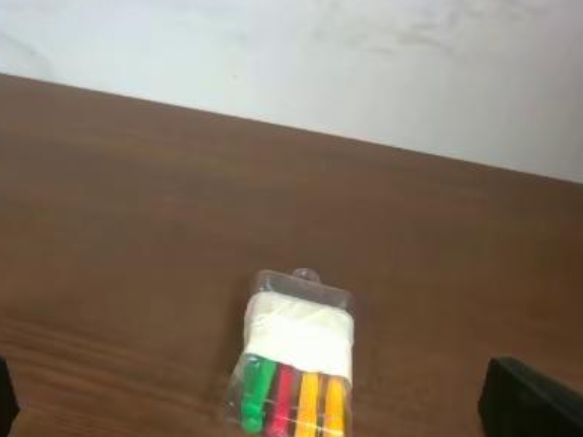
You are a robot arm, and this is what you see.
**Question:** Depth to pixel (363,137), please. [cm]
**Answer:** 62.6 centimetres

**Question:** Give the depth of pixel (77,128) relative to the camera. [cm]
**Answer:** 51.4 centimetres

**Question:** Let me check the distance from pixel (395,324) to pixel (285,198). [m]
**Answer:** 0.171 metres

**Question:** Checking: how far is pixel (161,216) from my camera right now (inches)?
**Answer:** 16.3 inches

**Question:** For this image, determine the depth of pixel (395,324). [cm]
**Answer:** 36.4 centimetres

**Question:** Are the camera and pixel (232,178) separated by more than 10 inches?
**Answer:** Yes

